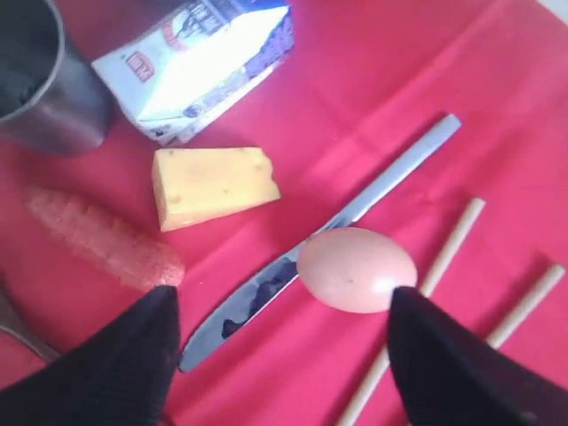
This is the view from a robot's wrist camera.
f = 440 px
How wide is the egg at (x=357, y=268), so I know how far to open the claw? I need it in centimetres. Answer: Maybe 5.9 centimetres.
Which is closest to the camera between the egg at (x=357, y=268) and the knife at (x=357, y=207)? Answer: That would be the egg.
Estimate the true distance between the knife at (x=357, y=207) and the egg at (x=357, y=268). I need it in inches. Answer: It's about 1.9 inches.
